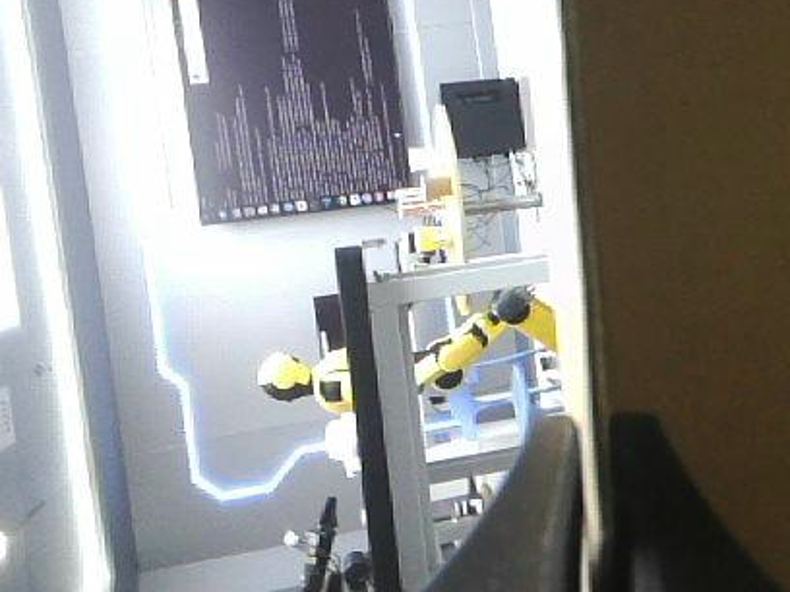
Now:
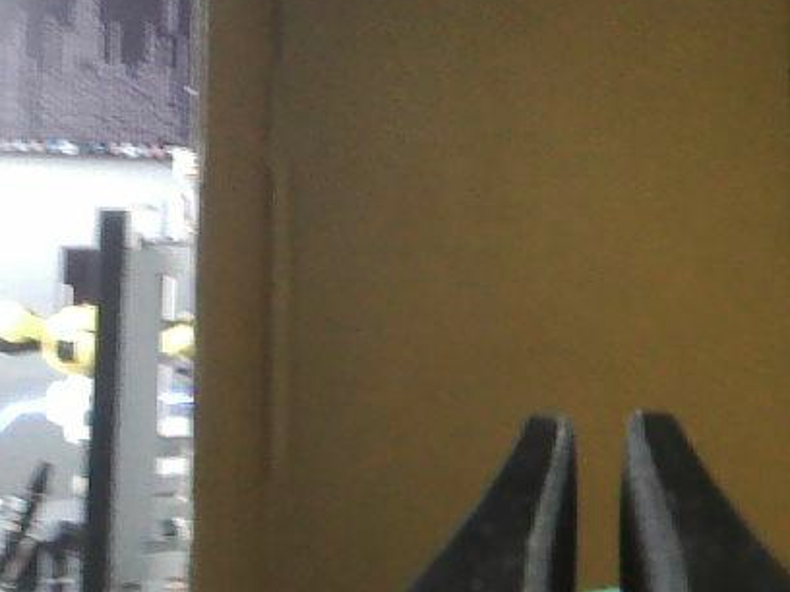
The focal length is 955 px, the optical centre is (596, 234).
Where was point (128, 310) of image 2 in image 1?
[374, 345]
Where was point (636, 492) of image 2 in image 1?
on the gripper
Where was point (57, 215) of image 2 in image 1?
[302, 268]
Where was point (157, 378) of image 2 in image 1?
[414, 408]
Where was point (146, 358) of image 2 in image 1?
[397, 390]
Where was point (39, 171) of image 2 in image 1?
[283, 231]
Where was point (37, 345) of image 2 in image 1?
[307, 389]
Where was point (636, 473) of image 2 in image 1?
on the gripper
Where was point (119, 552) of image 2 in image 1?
[406, 577]
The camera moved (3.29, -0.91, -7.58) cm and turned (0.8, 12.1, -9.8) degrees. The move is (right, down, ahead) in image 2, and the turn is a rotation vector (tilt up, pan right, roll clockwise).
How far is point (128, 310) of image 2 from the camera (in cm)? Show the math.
Match in image 1: (374, 345)
Lens distortion: small
With the camera's turn undone = (374, 345) rotated by (-0.8, -12.1, 9.8) degrees = (129, 307)
Disparity in y = 307 − 310 = -3 px, too small to triangulate
Depth ≈ 176.6 cm
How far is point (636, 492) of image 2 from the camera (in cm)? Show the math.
Match in image 1: it moves with the camera, so can't triangulate
Depth ≈ 9.8 cm
